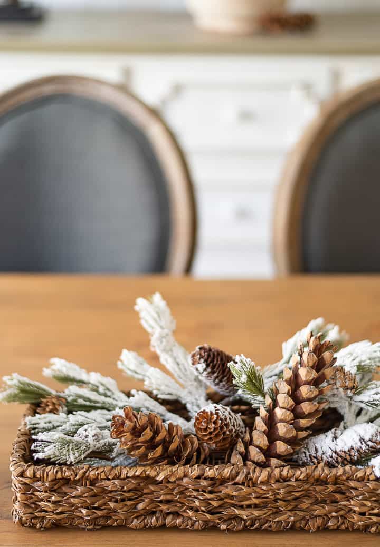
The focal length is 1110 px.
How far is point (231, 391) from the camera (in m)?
1.161
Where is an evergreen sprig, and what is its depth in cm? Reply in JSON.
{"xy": [248, 380], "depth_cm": 108.6}
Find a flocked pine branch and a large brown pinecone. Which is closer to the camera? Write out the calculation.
Flocked pine branch: pixel (171, 350), depth ≈ 119.3 cm
Large brown pinecone: pixel (290, 407), depth ≈ 105.0 cm
Comparison: 105.0 < 119.3
Closer: large brown pinecone
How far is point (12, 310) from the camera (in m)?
1.698
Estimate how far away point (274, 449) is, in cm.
105.8
